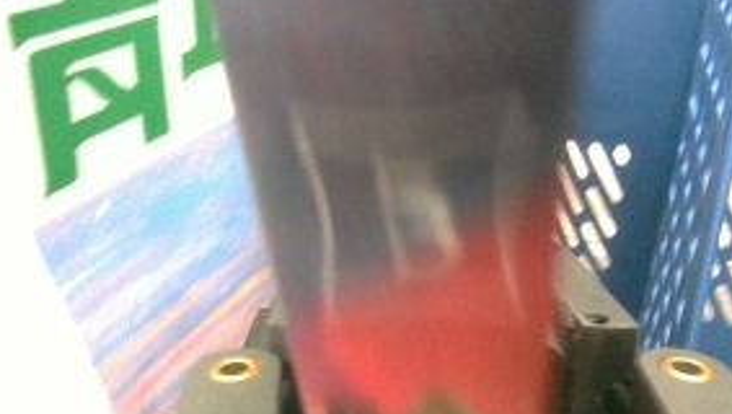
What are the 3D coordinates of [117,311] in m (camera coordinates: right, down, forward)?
(-0.061, 0.026, 0.138)

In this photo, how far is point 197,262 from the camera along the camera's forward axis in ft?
0.526

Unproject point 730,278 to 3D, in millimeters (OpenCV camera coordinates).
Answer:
(169, 33, 256)

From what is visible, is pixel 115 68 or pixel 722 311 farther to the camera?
pixel 722 311

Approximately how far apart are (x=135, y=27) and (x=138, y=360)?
0.083 m

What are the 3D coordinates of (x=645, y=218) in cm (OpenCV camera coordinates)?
(12.8, 0.5, 25.4)

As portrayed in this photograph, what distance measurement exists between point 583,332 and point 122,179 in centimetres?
10.7

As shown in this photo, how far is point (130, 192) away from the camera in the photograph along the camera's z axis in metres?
0.136

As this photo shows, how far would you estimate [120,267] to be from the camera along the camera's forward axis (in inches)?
5.36

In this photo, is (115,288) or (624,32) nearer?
(115,288)

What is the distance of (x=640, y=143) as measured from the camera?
0.240 metres

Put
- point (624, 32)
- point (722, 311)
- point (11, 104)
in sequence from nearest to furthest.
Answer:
1. point (11, 104)
2. point (624, 32)
3. point (722, 311)

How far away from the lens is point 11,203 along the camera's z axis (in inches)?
4.36

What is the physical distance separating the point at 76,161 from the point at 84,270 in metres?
0.025

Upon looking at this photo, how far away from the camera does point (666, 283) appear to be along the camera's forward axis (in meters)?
0.198

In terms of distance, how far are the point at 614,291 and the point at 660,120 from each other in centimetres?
9.0

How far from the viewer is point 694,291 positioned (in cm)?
14.2

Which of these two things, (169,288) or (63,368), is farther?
(169,288)

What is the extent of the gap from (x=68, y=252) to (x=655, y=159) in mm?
225

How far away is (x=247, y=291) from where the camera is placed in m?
0.183

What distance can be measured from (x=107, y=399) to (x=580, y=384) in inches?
4.57

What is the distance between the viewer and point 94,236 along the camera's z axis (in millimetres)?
129

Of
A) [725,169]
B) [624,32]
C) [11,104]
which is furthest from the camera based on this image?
[624,32]
